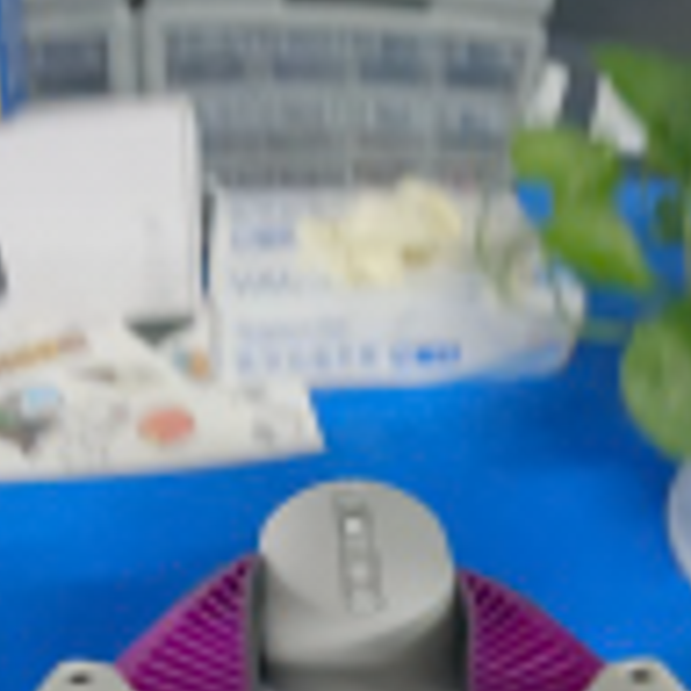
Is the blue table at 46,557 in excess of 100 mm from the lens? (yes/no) yes
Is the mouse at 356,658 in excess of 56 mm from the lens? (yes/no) yes
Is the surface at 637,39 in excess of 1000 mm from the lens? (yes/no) no
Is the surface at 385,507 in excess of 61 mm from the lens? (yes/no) yes
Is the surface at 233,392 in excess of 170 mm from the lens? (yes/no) yes
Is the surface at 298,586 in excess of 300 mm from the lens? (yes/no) no
